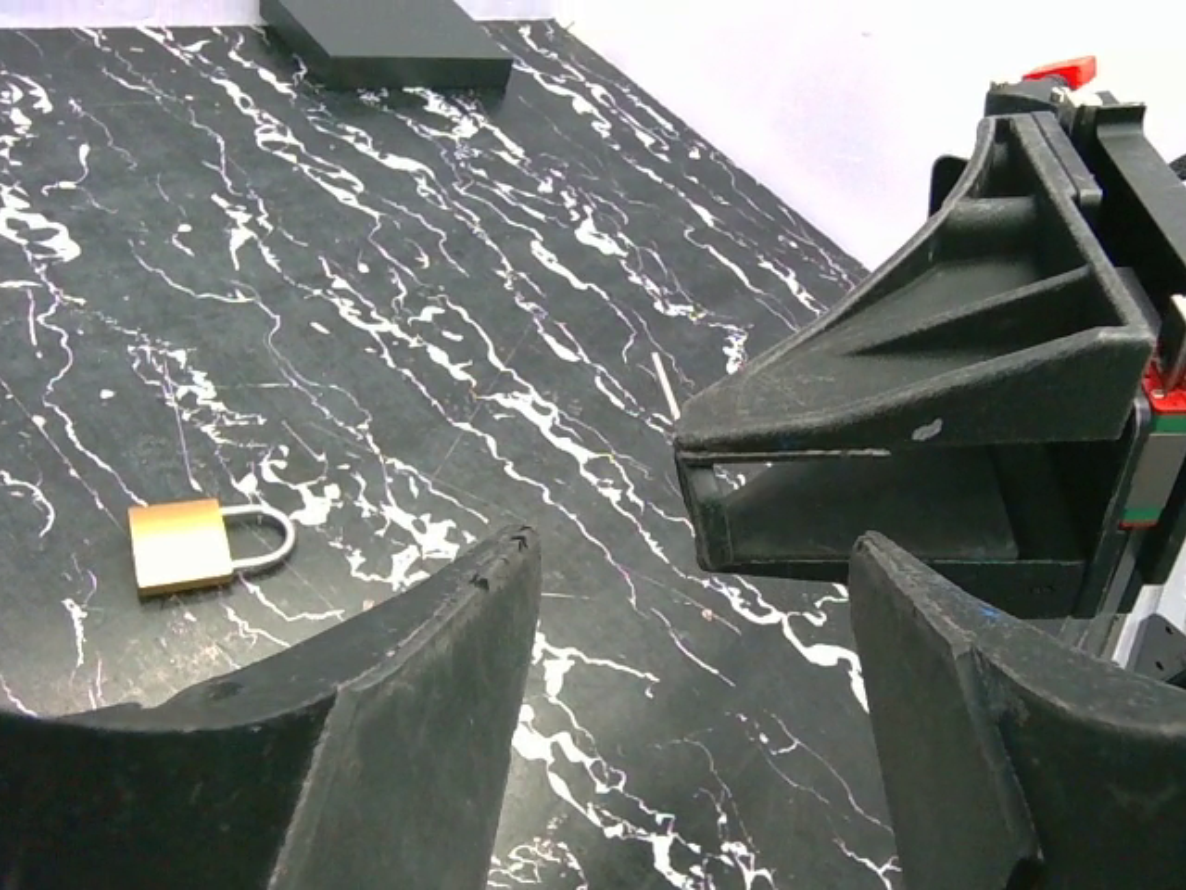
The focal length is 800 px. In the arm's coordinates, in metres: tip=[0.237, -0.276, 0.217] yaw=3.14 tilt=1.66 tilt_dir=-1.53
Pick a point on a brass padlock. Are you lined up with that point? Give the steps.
Brass padlock: pixel (180, 551)
Going straight down, the gripper lands at: (465, 881)
Offset right in the picture ≈ -0.132 m
Offset up in the picture ≈ 0.096 m
Picture right, in the arm's axes = (cos(yaw), sin(yaw)) = (cos(3.14), sin(3.14)) = (-1.000, 0.002)
Picture up, in the arm's axes = (-sin(yaw), cos(yaw)) = (-0.002, -1.000)
Move = offset right × picture right + offset up × picture up = -0.132 × (-1.000, 0.002) + 0.096 × (-0.002, -1.000) = (0.132, -0.096) m
New position = tip + move = (0.237, -0.276) + (0.132, -0.096) = (0.369, -0.372) m
Distance to move = √(0.132² + (-0.096)²) = 0.163 m
Lined up (within 0.02 m)? 0.163 ≥ 0.02, so no
